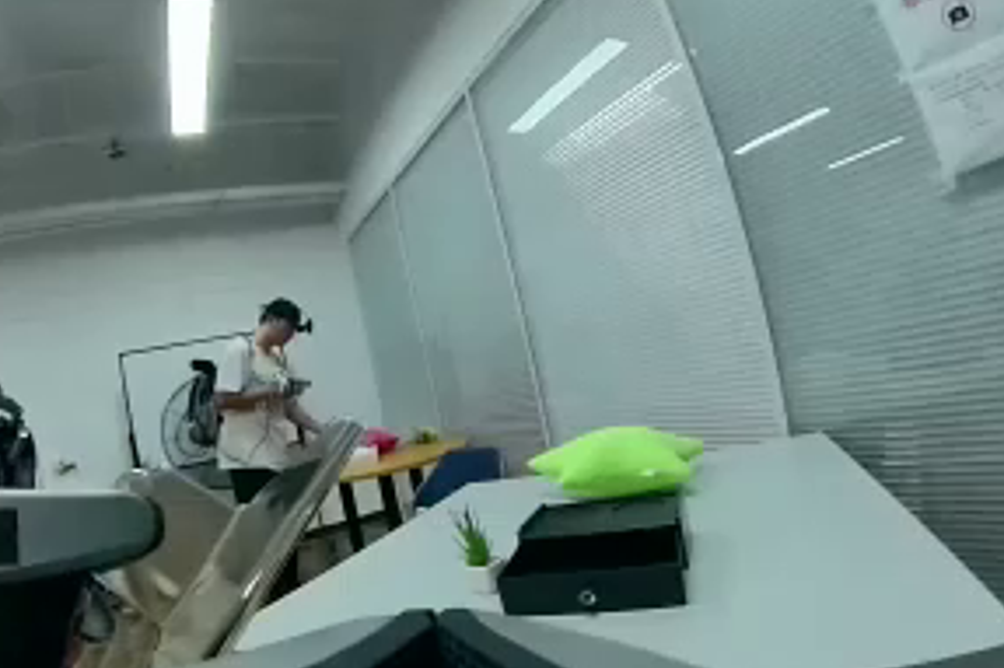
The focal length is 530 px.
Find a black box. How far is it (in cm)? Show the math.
Position in the image: (585, 554)
Endpoints: (510, 565), (687, 548)
Apparent size = sqrt((687 - 510)^2 + (565 - 548)^2) = 178 px
True size: about 25.1 cm
Depth = focal length * true size / apparent size = 530 * 25.1 / 178 = 74.7 cm
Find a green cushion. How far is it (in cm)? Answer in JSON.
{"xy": [617, 459], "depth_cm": 102.7}
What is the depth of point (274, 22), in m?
2.913
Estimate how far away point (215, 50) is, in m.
2.996
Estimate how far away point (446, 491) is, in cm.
183.5
